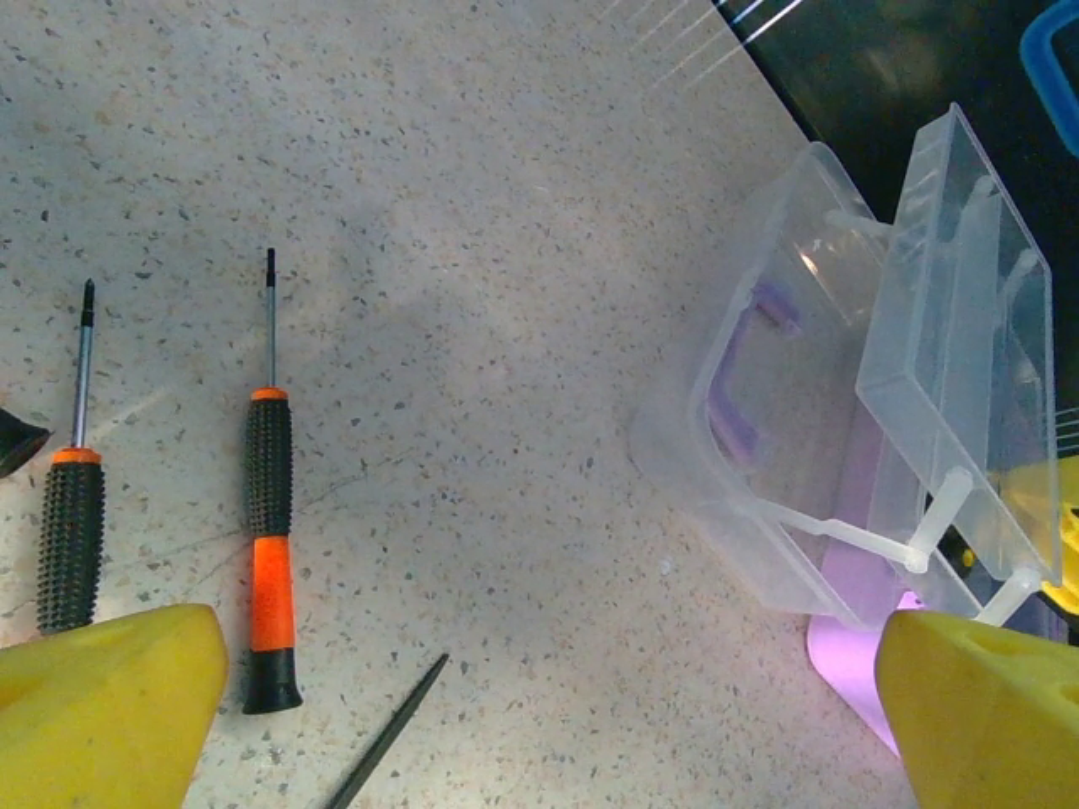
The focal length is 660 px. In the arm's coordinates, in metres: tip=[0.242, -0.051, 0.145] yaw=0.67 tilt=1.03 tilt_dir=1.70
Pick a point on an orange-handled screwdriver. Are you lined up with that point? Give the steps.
Orange-handled screwdriver: pixel (272, 558)
Where the gripper would land, going straight down: (263, 640)
Error right in the image ≈ -0.001 m
Error up in the image ≈ 0.023 m
Image right, in the arm's axes = (cos(yaw), sin(yaw)) = (cos(0.67), sin(0.67)) = (0.784, 0.621)
Image up, in the arm's axes = (-sin(yaw), cos(yaw)) = (-0.621, 0.784)
Move = error right × image right + error up × image up = -0.001 × (0.784, 0.621) + 0.023 × (-0.621, 0.784) = (-0.015, 0.017) m
Goal = tip + move = (0.242, -0.051) + (-0.015, 0.017) = (0.227, -0.034) m
Length of the move = √((-0.015)² + 0.017²) = 0.023 m
Lined up (within 0.02 m)? 0.023 ≥ 0.02, so no
